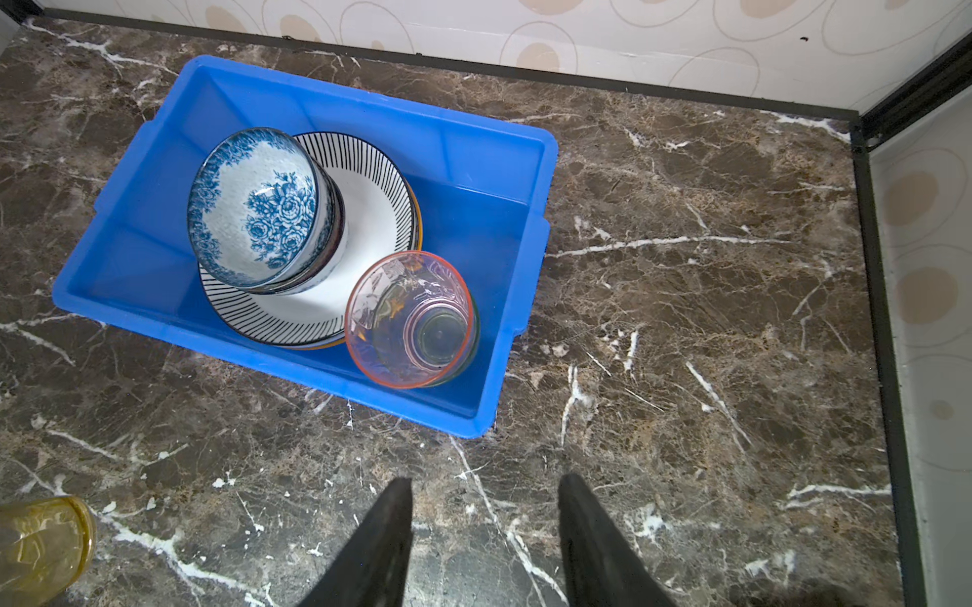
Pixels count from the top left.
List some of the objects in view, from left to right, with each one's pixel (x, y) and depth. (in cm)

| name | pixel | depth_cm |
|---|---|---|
| blue floral bowl | [261, 211] | 30.5 |
| white striped plate | [383, 219] | 34.1 |
| blue plastic bin | [480, 184] | 37.0 |

